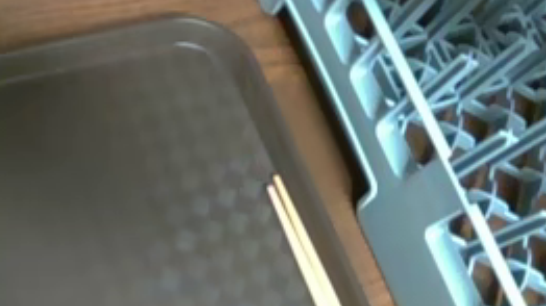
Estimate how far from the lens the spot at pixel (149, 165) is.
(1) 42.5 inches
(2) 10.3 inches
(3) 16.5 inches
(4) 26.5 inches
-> 3
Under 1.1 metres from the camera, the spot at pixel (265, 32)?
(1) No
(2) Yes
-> 2
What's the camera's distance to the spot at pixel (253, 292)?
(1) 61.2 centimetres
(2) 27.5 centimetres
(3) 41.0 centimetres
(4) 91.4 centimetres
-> 3
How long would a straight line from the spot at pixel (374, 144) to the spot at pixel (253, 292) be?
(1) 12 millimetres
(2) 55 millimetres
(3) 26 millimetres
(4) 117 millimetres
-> 4
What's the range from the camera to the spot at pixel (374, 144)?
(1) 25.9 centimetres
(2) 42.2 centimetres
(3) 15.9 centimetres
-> 2
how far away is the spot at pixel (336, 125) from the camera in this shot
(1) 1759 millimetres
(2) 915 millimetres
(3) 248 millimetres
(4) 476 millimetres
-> 4
